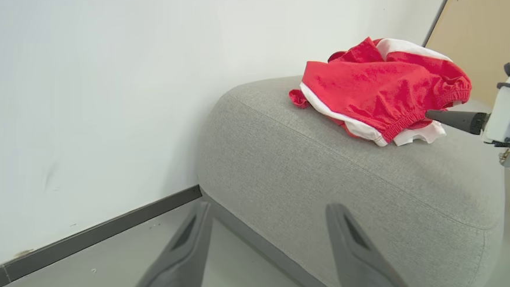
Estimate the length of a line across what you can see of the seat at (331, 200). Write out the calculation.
True size ≈ 54.3 cm
Opposite edges: (197, 155), (498, 258)
Apparent size = sqrt((498 - 197)^2 + (258 - 155)^2) = 318 px
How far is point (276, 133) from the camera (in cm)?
48.3
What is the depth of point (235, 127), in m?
0.526
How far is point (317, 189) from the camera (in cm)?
45.2
